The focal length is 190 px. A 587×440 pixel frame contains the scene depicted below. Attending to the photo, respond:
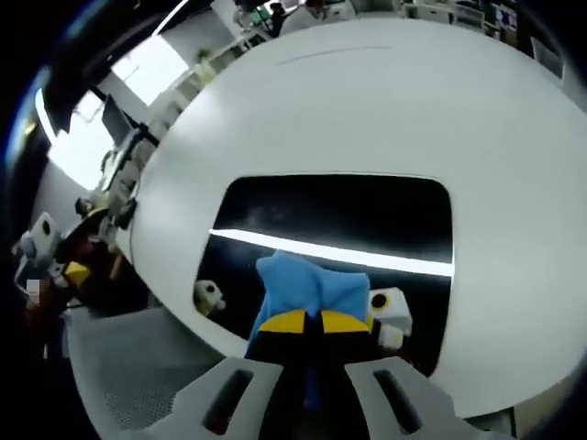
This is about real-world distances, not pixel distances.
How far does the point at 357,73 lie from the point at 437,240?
0.291 meters

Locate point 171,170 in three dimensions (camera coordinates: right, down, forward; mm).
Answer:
(-287, -115, 341)

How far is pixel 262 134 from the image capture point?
0.248 meters

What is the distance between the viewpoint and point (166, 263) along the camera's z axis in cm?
22.5

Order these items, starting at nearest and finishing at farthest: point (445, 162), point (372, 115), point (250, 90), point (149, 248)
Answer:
point (445, 162) < point (372, 115) < point (149, 248) < point (250, 90)

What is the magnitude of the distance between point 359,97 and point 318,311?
0.828ft

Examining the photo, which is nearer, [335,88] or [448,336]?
[448,336]

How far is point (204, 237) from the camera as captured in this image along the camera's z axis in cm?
20.9

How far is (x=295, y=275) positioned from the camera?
0.121 m

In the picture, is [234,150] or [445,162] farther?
[234,150]

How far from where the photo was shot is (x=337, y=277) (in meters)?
0.116

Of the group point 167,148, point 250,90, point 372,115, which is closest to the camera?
point 372,115

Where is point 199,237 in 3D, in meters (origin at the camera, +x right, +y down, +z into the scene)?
(-0.127, 0.017, 0.213)

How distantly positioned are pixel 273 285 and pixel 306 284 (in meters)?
0.023

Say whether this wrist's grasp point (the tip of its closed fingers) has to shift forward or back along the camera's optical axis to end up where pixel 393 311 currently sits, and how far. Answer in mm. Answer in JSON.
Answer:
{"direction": "back", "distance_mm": 19}

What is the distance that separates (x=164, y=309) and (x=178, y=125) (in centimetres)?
61.3

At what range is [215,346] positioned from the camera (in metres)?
0.149

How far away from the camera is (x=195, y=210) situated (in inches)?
9.38

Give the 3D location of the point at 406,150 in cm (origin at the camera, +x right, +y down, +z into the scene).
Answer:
(9.8, -6.9, 15.6)

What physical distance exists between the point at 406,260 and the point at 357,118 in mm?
166

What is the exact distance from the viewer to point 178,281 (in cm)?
20.1

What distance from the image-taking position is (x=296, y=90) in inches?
10.80

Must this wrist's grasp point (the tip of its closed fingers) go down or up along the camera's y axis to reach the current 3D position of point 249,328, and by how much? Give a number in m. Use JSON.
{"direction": "down", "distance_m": 0.033}

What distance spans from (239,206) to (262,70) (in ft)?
1.551

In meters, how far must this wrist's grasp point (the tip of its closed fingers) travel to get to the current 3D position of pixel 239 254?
0.089

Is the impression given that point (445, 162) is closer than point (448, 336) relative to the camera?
No

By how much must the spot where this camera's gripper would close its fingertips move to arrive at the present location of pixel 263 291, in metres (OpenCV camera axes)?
(-0.044, 0.000, 0.023)
